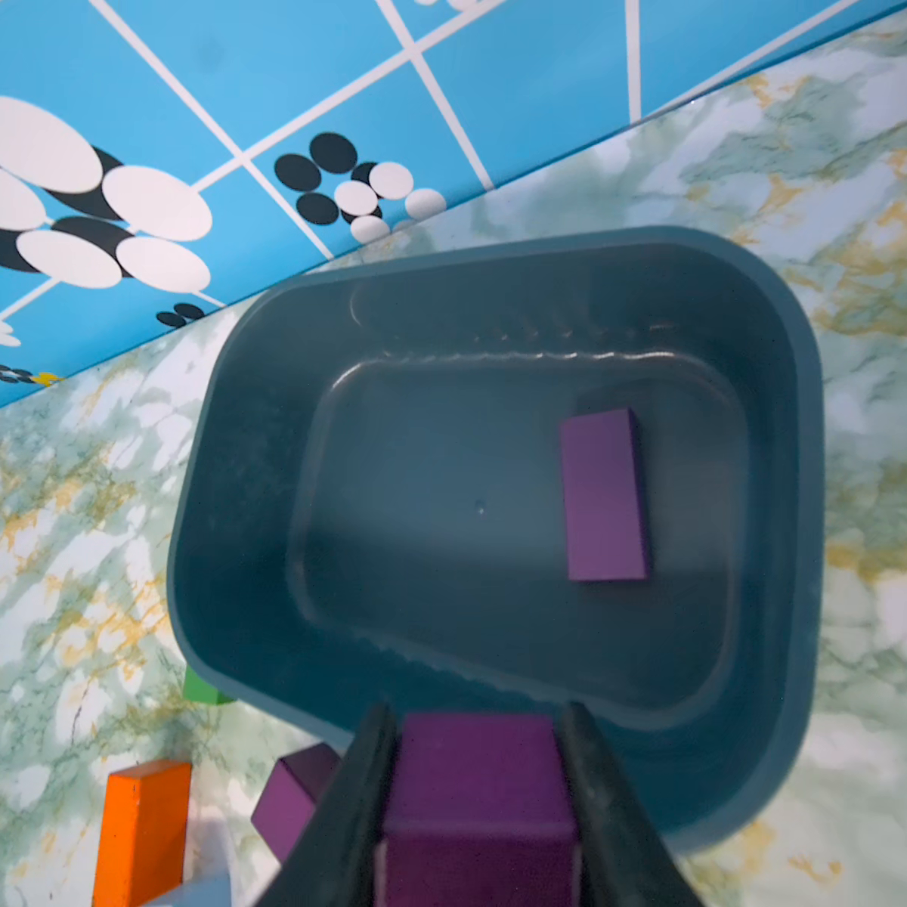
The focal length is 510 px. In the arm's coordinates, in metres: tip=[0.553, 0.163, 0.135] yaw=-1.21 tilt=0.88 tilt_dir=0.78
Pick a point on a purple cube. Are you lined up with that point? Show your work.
Purple cube: at (480, 829)
Spot straight below the gripper: (463, 732)
Gap right in the image: about 0.013 m
Gap up in the image: about -0.007 m
Image right, in the arm's axes = (cos(yaw), sin(yaw)) = (cos(-1.21), sin(-1.21)) = (0.353, -0.936)
Image up, in the arm's axes = (-sin(yaw), cos(yaw)) = (0.936, 0.353)
Move = gap right * image right + gap up * image up = 0.013 * (0.353, -0.936) + (-0.007) * (0.936, 0.353) = (-0.002, -0.015) m
Goal = tip + move = (0.553, 0.163) + (-0.002, -0.015) = (0.551, 0.148) m
Length of the move = sqrt((-0.002)^2 + (-0.015)^2) = 0.015 m
Lined up (within 0.02 m)? 0.015 < 0.02, so yes
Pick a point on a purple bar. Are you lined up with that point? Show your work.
Purple bar: at (601, 502)
Spot straight below the gripper: (463, 732)
Gap right in the image: about 0.010 m
Gap up in the image: about 0.058 m
Image right, in the arm's axes = (cos(yaw), sin(yaw)) = (cos(-1.21), sin(-1.21)) = (0.353, -0.936)
Image up, in the arm's axes = (-sin(yaw), cos(yaw)) = (0.936, 0.353)
Move = gap right * image right + gap up * image up = 0.010 * (0.353, -0.936) + 0.058 * (0.936, 0.353) = (0.058, 0.011) m
Goal = tip + move = (0.553, 0.163) + (0.058, 0.011) = (0.611, 0.174) m
Length of the move = sqrt(0.058^2 + 0.011^2) = 0.059 m
Lined up (within 0.02 m)? 0.059 >= 0.02, so no
